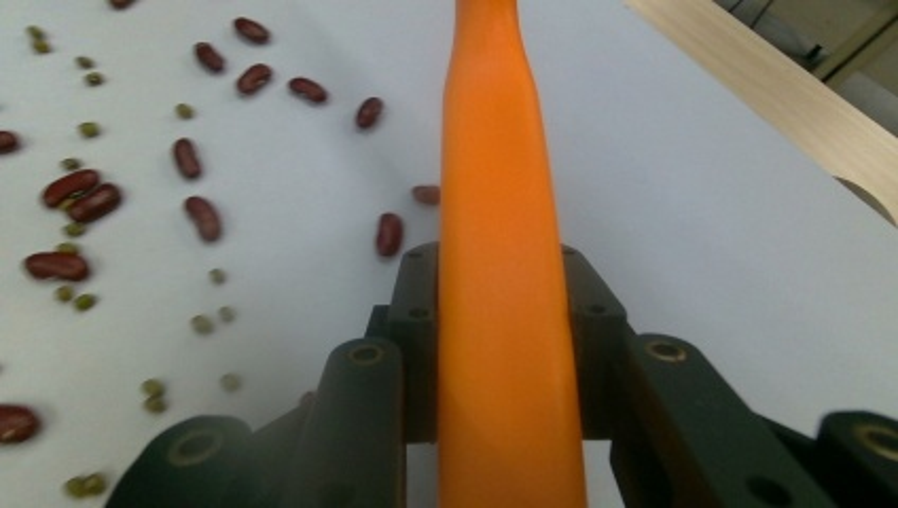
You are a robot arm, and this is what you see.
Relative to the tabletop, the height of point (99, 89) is 0.0 centimeters.
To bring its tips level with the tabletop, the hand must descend 3.6 centimeters.
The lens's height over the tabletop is 13.6 centimeters.
